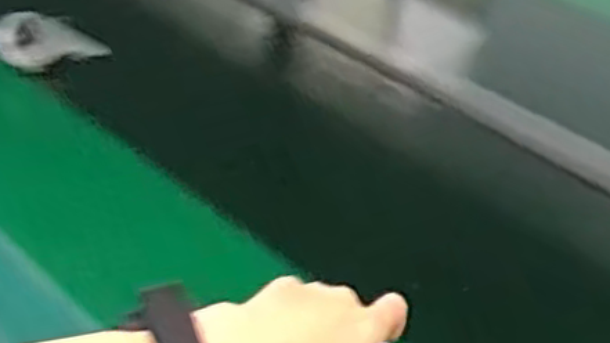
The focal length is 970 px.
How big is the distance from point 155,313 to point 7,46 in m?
0.490

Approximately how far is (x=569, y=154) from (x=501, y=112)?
0.075 m

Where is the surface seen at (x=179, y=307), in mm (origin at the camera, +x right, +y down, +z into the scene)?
(-57, 61, 435)

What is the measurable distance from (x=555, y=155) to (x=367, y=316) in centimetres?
37.0

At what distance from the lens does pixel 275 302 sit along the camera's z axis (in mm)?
497

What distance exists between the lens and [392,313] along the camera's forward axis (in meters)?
0.533

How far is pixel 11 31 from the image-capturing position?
84.8 cm

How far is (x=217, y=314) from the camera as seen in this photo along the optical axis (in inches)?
18.22

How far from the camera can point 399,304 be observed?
1.792 ft

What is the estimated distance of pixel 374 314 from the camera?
519 millimetres

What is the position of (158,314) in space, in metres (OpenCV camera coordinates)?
(-0.065, 0.064, 0.432)

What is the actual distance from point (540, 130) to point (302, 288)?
37.9 centimetres

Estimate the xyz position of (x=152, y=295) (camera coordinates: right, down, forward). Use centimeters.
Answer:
(-6.8, 5.6, 43.5)

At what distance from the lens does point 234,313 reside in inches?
18.52

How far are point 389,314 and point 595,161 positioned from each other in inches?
13.51

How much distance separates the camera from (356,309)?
1.680ft

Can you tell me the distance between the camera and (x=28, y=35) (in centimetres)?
85.5
